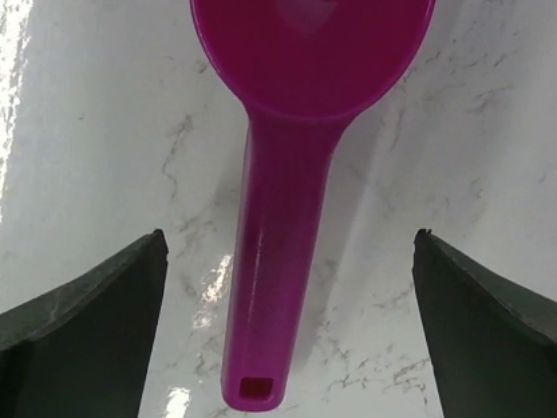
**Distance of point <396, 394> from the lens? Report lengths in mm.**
211 mm

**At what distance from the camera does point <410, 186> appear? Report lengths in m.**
0.180 m

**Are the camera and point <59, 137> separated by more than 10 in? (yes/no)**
no

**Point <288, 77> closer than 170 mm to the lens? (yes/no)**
yes

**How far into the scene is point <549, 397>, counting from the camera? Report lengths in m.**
0.071 m

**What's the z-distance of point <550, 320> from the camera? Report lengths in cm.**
8.4 cm

